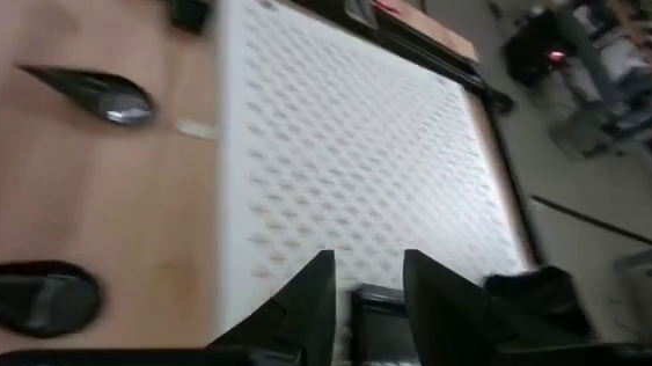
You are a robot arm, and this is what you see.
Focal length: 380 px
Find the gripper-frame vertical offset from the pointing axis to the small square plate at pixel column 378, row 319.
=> The gripper should go 2.1 in down.
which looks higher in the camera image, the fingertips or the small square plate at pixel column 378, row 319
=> The fingertips are higher in the camera image.
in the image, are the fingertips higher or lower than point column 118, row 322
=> In the image, the fingertips appear higher than point column 118, row 322.
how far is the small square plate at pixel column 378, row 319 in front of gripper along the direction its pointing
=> 1.9 in in the pointing direction.
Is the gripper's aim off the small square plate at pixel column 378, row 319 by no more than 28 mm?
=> No
